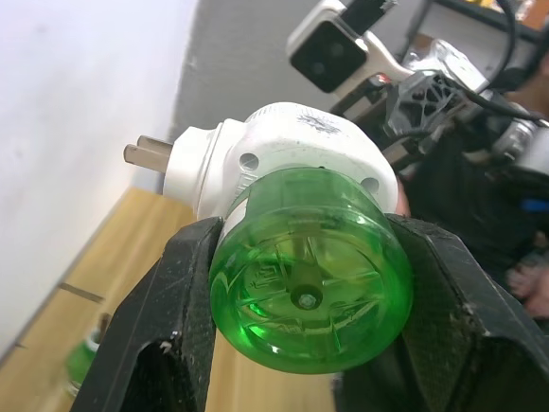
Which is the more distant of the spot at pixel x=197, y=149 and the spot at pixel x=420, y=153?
the spot at pixel x=420, y=153
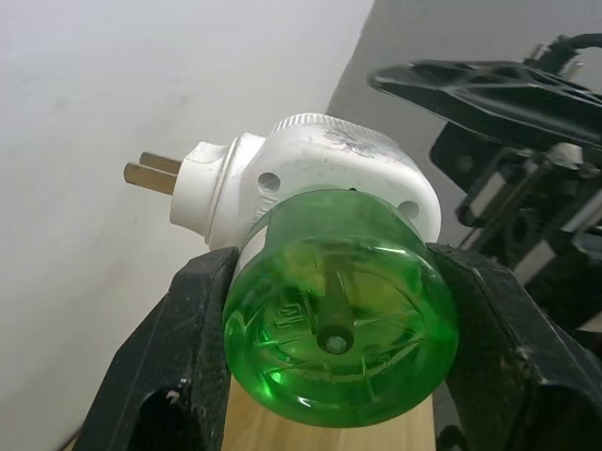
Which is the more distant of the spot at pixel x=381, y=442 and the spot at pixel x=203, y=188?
the spot at pixel x=381, y=442
